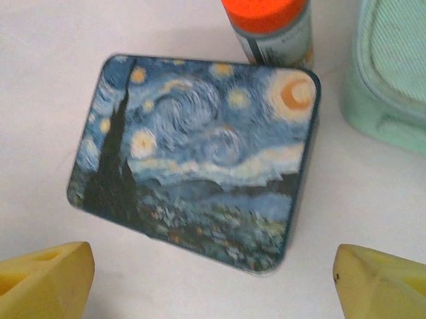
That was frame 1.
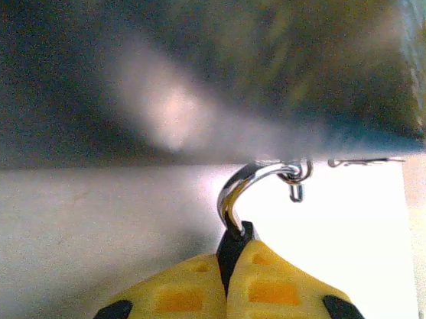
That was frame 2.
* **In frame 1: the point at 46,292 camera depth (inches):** 2.8
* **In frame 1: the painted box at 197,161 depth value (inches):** 7.7
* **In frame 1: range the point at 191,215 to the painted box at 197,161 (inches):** 1.4
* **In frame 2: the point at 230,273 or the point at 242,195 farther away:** point at 242,195
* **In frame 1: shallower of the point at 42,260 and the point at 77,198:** point at 42,260
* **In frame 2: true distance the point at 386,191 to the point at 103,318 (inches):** 16.7
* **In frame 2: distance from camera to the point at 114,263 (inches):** 3.5
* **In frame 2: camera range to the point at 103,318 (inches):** 2.3
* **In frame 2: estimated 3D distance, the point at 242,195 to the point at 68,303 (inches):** 3.3
